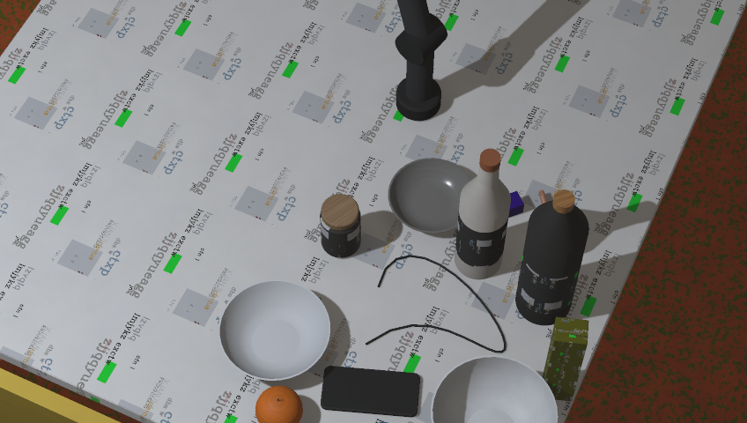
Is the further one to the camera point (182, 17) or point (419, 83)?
point (182, 17)

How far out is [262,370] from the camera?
7.828 ft

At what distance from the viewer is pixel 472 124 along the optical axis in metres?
2.629

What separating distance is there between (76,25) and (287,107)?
16.20 inches

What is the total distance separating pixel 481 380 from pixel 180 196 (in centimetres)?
58.8

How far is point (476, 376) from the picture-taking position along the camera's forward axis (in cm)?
235.6

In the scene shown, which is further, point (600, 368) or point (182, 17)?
point (600, 368)

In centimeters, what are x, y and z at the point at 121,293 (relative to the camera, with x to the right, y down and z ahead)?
(-39.8, 12.8, 246.6)

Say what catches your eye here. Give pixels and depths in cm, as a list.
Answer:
- box (565,356): 224.2 cm

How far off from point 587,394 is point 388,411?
0.824m

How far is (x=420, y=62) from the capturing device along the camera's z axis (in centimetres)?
248.1

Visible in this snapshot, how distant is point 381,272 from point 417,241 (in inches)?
3.14

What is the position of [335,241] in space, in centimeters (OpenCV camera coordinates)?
(-6.0, 4.6, 244.7)

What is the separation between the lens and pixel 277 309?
8.010ft

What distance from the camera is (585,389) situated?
10.109 ft

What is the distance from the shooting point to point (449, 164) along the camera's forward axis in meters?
2.552

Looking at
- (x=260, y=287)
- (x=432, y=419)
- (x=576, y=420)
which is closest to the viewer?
(x=432, y=419)

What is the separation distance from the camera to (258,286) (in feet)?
7.957
